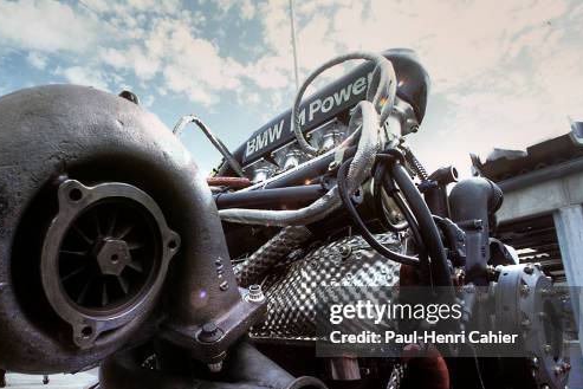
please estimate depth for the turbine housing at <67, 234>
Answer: It's about 31.2 cm away.
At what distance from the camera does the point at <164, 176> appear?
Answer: Somewhere near 34.1 cm.
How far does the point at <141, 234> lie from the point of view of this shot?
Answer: That's 33.9 cm.
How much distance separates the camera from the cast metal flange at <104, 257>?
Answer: Depth: 30.6 cm.
